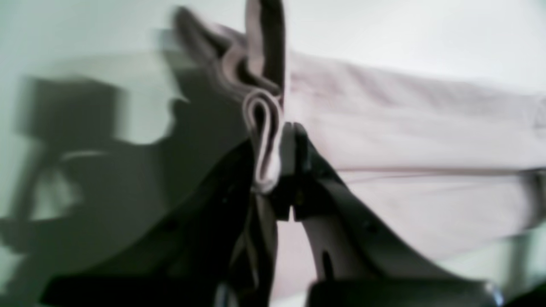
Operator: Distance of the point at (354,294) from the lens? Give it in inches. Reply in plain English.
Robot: The point at (354,294) appears at a camera distance of 1.5 inches.
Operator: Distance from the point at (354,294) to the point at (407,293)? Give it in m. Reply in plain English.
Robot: Straight-line distance, the point at (407,293) to the point at (354,294): 0.009 meters.
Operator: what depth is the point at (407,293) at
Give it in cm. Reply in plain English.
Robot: Along the camera's viewing axis, the point at (407,293) is 3.9 centimeters out.
